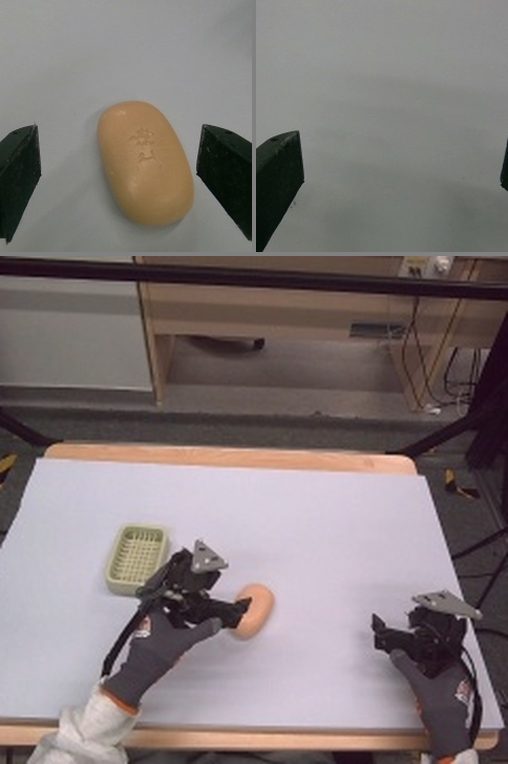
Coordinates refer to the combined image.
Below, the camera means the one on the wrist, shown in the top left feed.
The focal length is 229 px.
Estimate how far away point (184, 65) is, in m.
0.226
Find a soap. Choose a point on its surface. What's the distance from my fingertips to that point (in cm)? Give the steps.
Where the fingertips would meet: at (115, 141), depth ≈ 11.4 cm
Soap: at (145, 161), depth ≈ 14.6 cm
Ahead = object depth − fingertip depth = 14.6 − 11.4 = 3.2 cm
Right of the fingertips ≈ 2.2 cm
Down from the fingertips ≈ 1.5 cm
Total distance = √(ahead² + right² + down²) = √(3.2² + 2.2² + 1.5²) = 4.2 cm
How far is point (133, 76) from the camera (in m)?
0.216
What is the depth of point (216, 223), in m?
0.153
